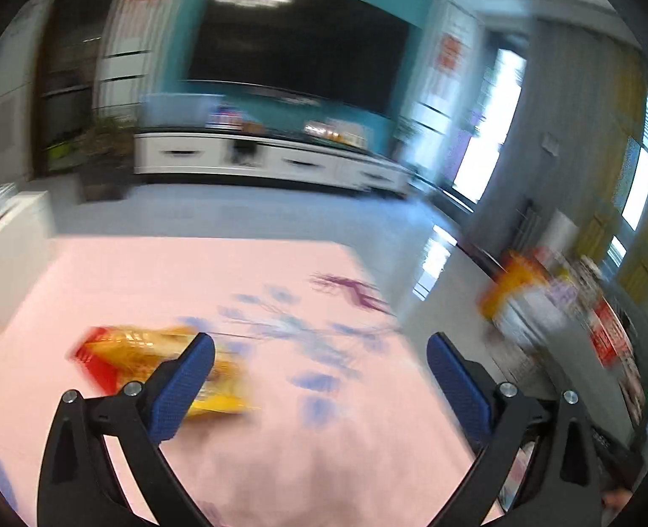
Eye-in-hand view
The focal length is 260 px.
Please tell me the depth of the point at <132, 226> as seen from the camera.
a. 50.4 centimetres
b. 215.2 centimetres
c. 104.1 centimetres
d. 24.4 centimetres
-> c
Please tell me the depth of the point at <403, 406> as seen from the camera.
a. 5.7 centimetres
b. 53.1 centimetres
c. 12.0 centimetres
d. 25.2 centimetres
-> d
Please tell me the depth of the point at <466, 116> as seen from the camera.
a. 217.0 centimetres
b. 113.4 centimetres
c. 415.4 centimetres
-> a
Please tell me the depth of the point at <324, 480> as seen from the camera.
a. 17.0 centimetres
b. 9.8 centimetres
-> a
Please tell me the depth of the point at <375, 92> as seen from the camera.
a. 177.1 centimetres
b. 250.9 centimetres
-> a
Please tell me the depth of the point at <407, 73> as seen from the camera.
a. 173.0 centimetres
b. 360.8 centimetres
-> a
